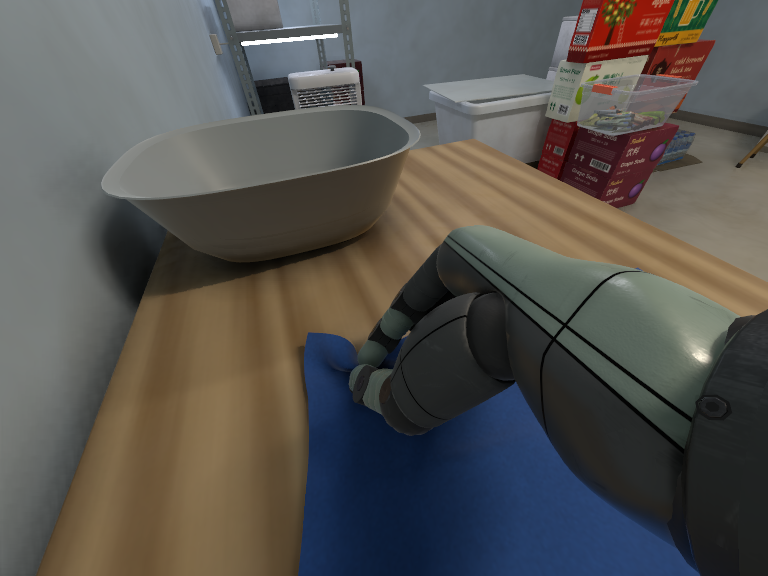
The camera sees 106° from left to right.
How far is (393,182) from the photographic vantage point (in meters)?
0.30

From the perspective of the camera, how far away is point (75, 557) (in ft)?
0.48

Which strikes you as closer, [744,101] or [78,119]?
[78,119]

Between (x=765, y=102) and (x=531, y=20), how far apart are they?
2.20 metres

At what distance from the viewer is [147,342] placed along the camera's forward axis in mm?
244

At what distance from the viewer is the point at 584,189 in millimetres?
1740

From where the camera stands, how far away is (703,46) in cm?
164.1

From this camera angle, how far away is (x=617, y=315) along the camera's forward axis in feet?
0.20

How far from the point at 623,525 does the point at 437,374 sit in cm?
13.6

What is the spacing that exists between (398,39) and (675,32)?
7.268 feet

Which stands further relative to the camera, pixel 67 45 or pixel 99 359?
pixel 67 45

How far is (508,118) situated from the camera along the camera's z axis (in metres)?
1.75

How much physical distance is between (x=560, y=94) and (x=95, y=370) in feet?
7.17

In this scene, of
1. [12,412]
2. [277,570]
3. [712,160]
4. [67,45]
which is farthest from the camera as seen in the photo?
[712,160]

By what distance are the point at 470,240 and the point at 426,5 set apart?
3.77 metres

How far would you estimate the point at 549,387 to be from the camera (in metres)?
0.07

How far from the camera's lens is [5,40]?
0.23m

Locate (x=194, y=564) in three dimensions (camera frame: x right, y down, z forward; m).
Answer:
(-0.092, 0.134, 0.141)

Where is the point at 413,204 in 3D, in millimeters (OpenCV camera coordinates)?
(40, -113, 394)

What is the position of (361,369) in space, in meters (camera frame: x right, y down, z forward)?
(-0.013, 0.049, 0.173)

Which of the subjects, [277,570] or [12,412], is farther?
[12,412]

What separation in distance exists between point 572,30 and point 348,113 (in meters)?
2.68

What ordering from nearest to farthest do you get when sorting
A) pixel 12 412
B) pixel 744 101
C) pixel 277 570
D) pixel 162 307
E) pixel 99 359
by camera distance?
pixel 277 570 → pixel 12 412 → pixel 99 359 → pixel 162 307 → pixel 744 101
